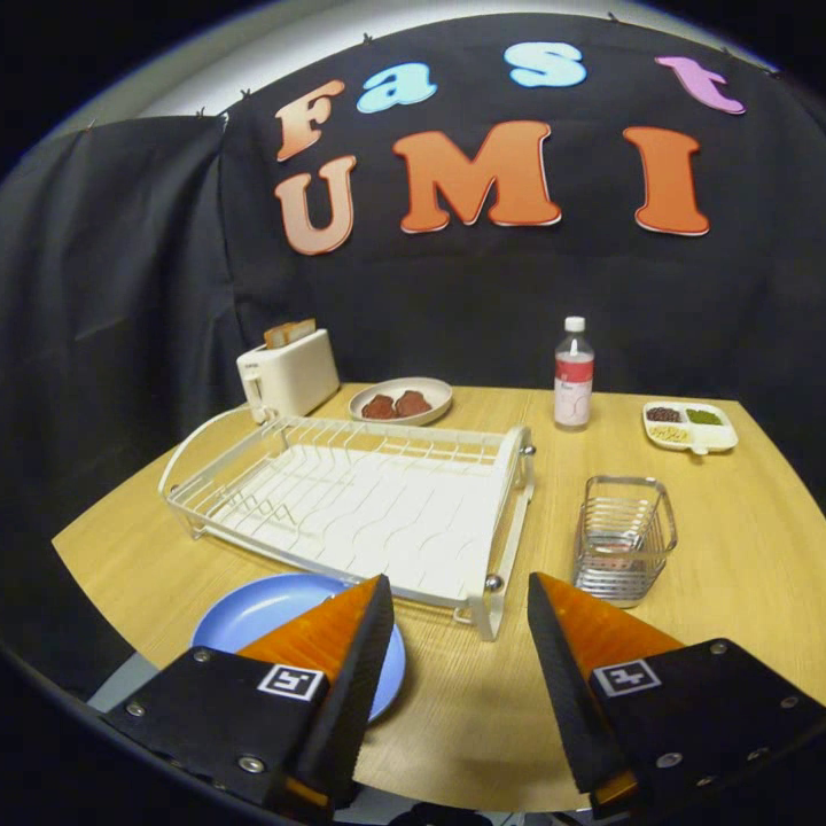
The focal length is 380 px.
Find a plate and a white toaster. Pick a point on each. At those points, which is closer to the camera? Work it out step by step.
Plate: at (431, 388), depth ≈ 72.9 cm
White toaster: at (289, 374), depth ≈ 63.2 cm
Depths: 63.2 < 72.9
Answer: white toaster
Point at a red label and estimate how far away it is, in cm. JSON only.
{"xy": [575, 371], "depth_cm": 50.8}
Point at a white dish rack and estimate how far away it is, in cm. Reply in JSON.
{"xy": [360, 500], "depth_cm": 43.0}
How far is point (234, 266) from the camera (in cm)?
86.9
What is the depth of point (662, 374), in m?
0.677
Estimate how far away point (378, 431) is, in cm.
47.5
